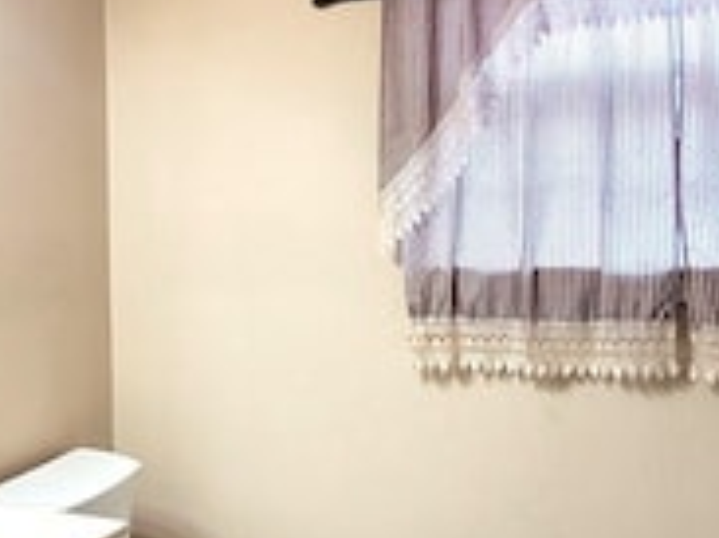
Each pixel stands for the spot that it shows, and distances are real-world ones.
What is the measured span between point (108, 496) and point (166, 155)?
0.82 metres

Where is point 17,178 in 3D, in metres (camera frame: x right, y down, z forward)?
(-0.74, -0.19, 1.95)

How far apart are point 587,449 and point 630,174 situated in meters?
0.56

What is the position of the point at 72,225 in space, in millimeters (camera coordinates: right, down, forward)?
(-678, -99, 2171)

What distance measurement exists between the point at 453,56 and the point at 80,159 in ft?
2.83

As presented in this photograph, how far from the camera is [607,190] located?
2.05 m

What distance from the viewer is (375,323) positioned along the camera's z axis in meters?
2.21

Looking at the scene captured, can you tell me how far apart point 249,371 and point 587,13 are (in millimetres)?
1040

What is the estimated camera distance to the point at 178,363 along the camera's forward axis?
233 centimetres

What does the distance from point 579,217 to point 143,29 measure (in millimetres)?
1063

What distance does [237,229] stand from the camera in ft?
7.43

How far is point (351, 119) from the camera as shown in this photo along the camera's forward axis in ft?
7.14

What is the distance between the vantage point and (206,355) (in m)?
2.31

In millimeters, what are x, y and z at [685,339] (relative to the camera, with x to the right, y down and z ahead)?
(576, 128, 2087)

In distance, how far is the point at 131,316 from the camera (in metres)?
2.35

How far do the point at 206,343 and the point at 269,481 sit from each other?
348mm

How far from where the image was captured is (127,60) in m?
2.29

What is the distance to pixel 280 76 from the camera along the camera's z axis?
7.24 feet
